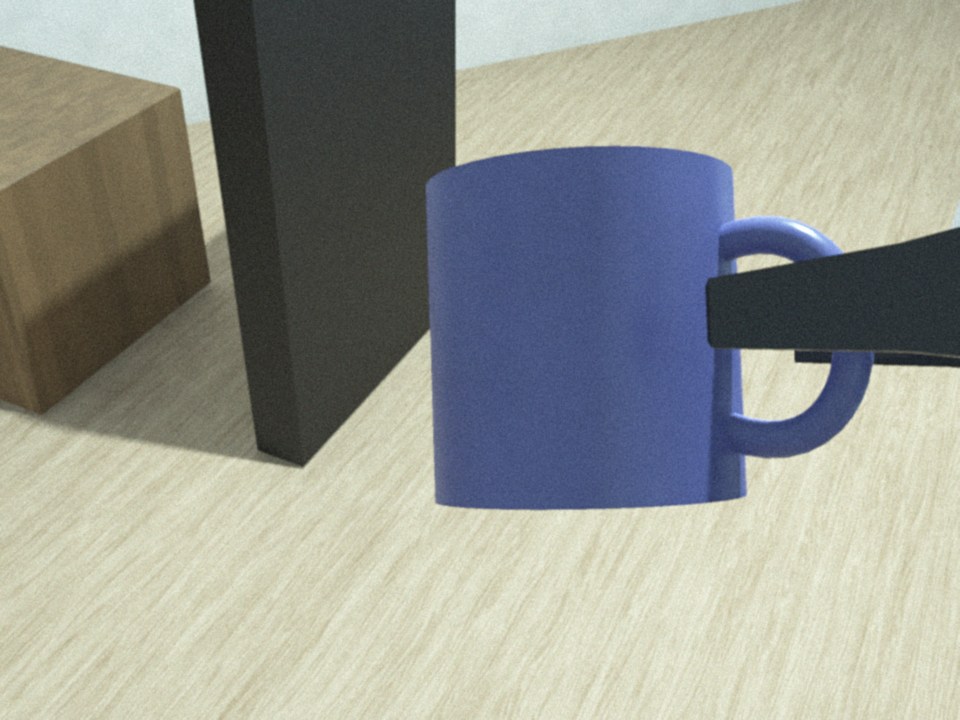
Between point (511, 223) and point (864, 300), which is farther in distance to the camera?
point (511, 223)

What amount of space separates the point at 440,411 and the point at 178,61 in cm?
221.2

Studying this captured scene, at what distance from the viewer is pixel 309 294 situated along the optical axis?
1.407 meters

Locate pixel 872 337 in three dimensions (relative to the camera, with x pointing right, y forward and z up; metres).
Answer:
(0.081, 0.226, 0.005)

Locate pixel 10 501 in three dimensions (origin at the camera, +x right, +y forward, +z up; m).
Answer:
(-0.630, 1.468, -0.190)

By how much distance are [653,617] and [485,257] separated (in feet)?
3.672

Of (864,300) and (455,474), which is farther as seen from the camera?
(455,474)

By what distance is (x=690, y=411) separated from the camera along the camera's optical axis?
276 millimetres

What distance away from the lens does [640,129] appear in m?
2.420

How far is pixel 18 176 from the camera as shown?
4.734 ft

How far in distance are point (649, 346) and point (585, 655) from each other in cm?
107.1

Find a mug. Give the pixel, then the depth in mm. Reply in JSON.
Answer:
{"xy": [601, 333], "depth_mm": 271}

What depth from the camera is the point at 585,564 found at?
1.394 m

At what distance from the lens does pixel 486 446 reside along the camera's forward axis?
28.0 cm

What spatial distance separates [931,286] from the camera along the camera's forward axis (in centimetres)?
22.0

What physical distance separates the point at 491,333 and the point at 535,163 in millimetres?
44

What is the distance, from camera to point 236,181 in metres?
1.282

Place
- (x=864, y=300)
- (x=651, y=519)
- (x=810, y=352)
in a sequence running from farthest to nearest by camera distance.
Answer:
(x=651, y=519) → (x=810, y=352) → (x=864, y=300)
